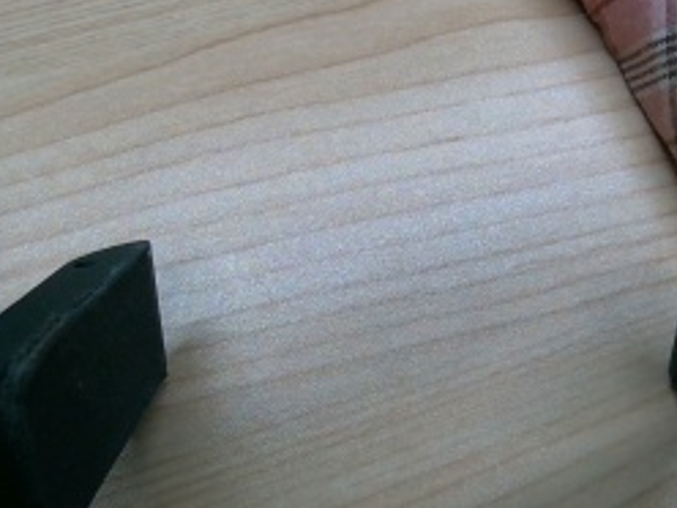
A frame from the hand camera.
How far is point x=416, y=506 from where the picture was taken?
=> 89 millimetres.
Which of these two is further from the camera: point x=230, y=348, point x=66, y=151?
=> Point x=66, y=151.
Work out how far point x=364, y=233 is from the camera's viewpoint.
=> 111 millimetres.
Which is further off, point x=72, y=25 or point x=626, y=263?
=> Point x=72, y=25.
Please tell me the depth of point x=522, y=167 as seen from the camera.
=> 115 millimetres.
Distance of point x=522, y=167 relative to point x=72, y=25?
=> 105 millimetres.
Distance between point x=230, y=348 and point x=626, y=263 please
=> 72 millimetres.
